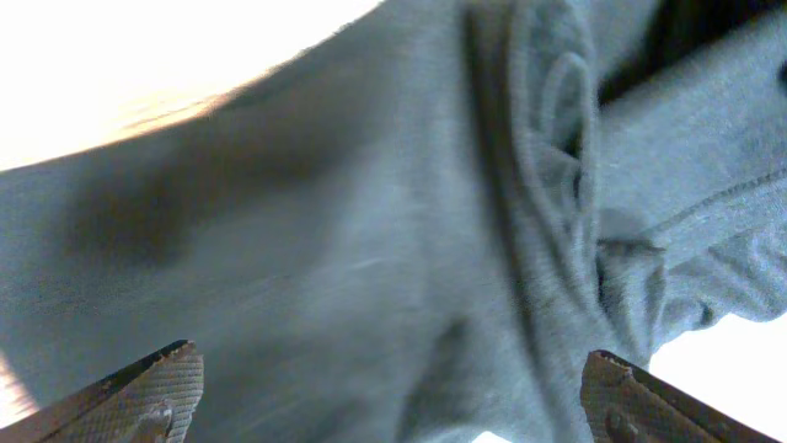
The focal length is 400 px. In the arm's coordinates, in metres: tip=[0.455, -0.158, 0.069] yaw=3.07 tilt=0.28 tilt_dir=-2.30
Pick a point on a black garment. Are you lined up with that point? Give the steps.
Black garment: at (413, 229)
Where the gripper would land: (362, 261)
Gap right in the image: about 0.021 m
Gap up in the image: about 0.013 m
Image right, in the arm's axes = (cos(yaw), sin(yaw)) = (cos(3.07), sin(3.07)) = (-0.997, 0.072)
Image up, in the arm's axes = (-sin(yaw), cos(yaw)) = (-0.072, -0.997)
Move = gap right * image right + gap up * image up = 0.021 * (-0.997, 0.072) + 0.013 * (-0.072, -0.997) = (-0.022, -0.011) m
New position = tip + move = (0.455, -0.158) + (-0.022, -0.011) = (0.433, -0.169) m
Length of the move = sqrt((-0.022)^2 + (-0.011)^2) = 0.025 m
Lined up (within 0.02 m)? 0.025 >= 0.02, so no
